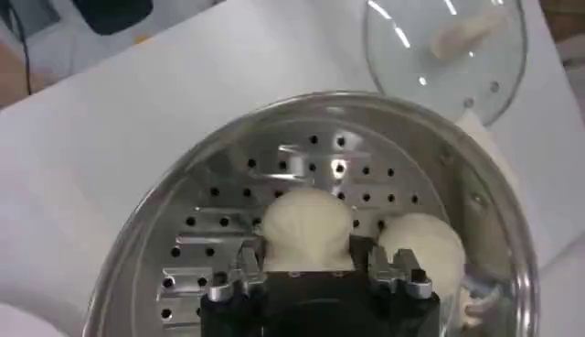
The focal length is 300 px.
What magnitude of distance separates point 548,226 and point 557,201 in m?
0.05

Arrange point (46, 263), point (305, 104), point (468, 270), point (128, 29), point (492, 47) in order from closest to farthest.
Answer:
1. point (305, 104)
2. point (468, 270)
3. point (46, 263)
4. point (492, 47)
5. point (128, 29)

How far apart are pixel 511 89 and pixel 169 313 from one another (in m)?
0.57

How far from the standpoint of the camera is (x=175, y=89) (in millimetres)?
355

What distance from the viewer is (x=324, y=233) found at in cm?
17.9

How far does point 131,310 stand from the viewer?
0.20 metres

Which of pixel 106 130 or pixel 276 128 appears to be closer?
pixel 276 128

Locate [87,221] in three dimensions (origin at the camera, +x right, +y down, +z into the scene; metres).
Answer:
(-0.235, 0.054, 0.333)

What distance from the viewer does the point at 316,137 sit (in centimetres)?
24.7

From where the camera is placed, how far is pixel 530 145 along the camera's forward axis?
496 millimetres

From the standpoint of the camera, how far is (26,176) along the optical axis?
318mm

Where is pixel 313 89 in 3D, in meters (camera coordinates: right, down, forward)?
(0.024, -0.111, 0.399)

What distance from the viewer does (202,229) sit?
0.729 feet

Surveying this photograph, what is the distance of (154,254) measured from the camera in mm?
210

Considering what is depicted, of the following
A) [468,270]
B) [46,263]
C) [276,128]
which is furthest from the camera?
[46,263]

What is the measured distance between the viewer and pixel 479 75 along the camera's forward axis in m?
0.46

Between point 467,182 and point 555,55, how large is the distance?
46.2cm

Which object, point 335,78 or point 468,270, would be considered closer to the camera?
point 468,270

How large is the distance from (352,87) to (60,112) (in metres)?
0.35

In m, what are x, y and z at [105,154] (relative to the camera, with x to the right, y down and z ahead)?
(-0.216, -0.021, 0.337)

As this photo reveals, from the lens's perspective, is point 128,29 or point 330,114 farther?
point 128,29

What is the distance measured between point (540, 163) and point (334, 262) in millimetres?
518

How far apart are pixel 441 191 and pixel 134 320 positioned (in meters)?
0.26
